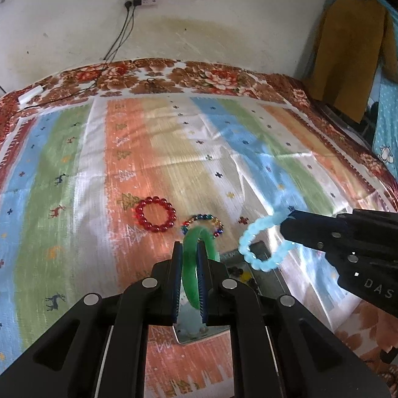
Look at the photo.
- Need depth of point (317, 289) from the camera. No need to be exact.
- Its depth is about 0.26 m.
- Work out how far point (287, 215) is from the camera's viewpoint. No need to be exact.
- I'd say 0.15 m.
- How far does point (313, 305) sit from point (130, 49)? No need to be exact.
- Looks like 1.19 m.
